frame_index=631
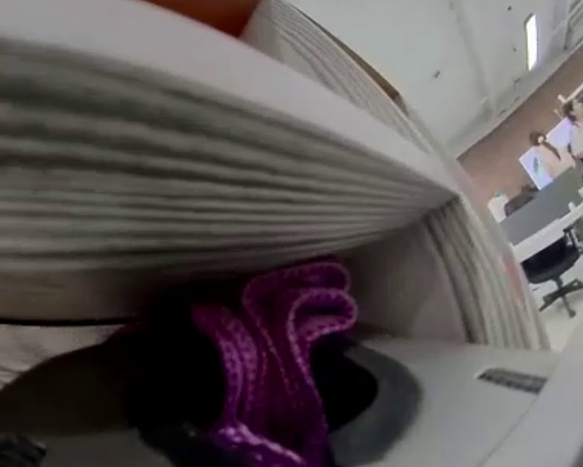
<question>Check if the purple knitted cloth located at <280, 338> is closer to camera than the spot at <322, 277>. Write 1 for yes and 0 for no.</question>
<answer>1</answer>
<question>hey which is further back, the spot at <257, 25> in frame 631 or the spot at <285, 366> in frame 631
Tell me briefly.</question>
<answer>The spot at <257, 25> in frame 631 lies farther out.</answer>
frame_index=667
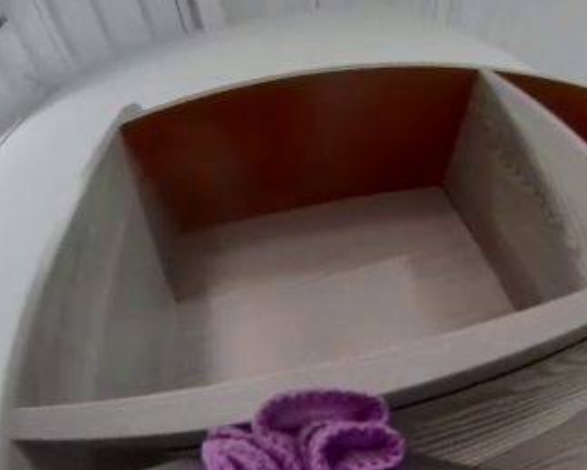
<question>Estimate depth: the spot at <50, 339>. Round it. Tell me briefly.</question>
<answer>8 cm or so.</answer>
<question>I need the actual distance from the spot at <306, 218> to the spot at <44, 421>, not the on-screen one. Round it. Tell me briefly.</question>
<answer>roughly 25 cm</answer>
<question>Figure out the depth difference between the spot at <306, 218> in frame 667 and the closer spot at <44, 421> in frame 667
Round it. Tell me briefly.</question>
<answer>It's 22 cm deeper.</answer>
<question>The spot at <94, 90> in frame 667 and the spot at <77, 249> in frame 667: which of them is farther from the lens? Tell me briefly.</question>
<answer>I think the spot at <94, 90> in frame 667.</answer>
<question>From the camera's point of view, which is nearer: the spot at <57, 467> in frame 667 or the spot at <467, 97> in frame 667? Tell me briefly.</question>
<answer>It's the spot at <57, 467> in frame 667.</answer>
